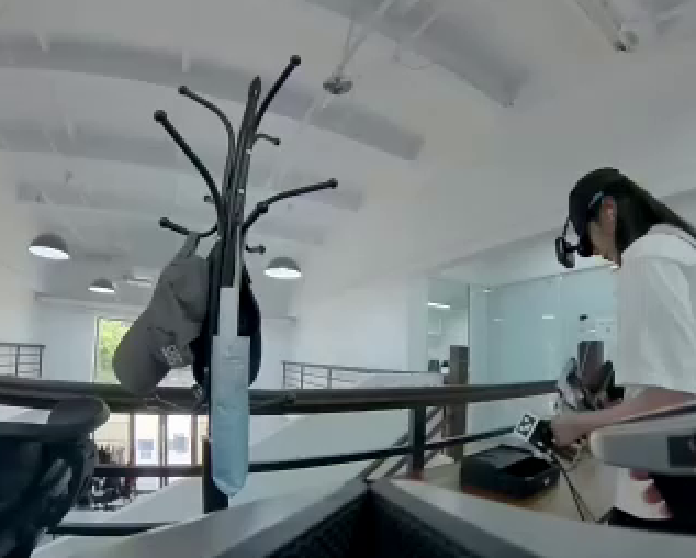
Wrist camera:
Is the spot at pixel (503,128) further back in the scene than the spot at pixel (301,396)?
A: Yes
B: No
A
How much deeper does the spot at pixel (108,132) sit in the image than the spot at pixel (211,365)?
A: 2.00 meters
B: 0.82 meters
C: 1.28 meters
D: 3.11 meters
D
need distance the spot at pixel (301,396) to the spot at pixel (130,143)
A: 2.21 meters
B: 4.48 meters
B
hey which is further back, the spot at pixel (130,143) or the spot at pixel (165,91)
A: the spot at pixel (165,91)
B: the spot at pixel (130,143)
B
the depth at the spot at pixel (446,62)?
A: 2.49 meters
B: 0.60 meters
C: 1.55 meters
D: 0.97 meters
A
Estimate the true distance between the spot at pixel (211,365) and the spot at pixel (446,62).
A: 1.36 meters
B: 2.97 meters
C: 0.28 meters
D: 0.62 meters
B
What is the Euclidean distance between the spot at pixel (165,91) and the spot at pixel (503,128)?
A: 1.61 meters
B: 3.48 meters
C: 0.74 meters
D: 7.53 meters
B
